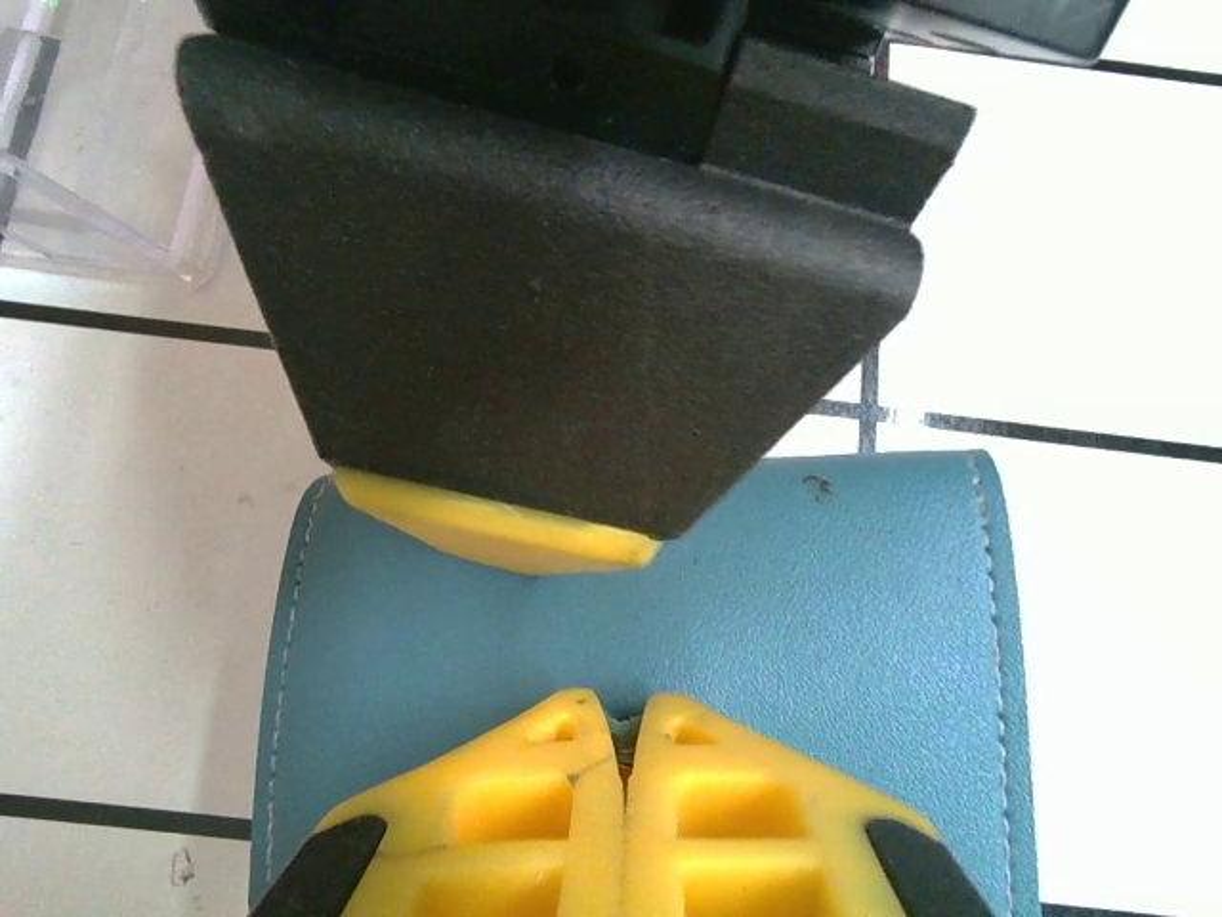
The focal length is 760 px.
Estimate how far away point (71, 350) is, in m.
0.164
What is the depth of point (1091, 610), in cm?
16.3
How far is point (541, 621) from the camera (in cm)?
10.6
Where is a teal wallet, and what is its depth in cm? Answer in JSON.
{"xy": [833, 606], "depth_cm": 10.2}
